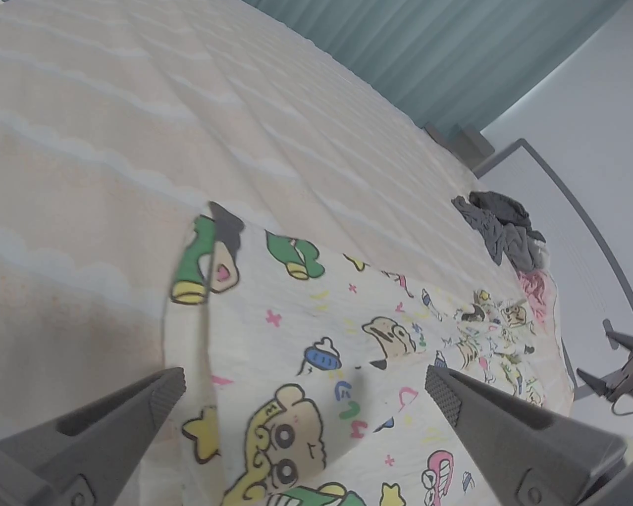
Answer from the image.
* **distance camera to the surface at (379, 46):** 112.0 centimeters.
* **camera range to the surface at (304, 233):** 20.3 centimeters.
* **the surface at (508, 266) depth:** 78.2 centimeters.
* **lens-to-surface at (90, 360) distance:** 7.9 centimeters.
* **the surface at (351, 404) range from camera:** 10.8 centimeters.
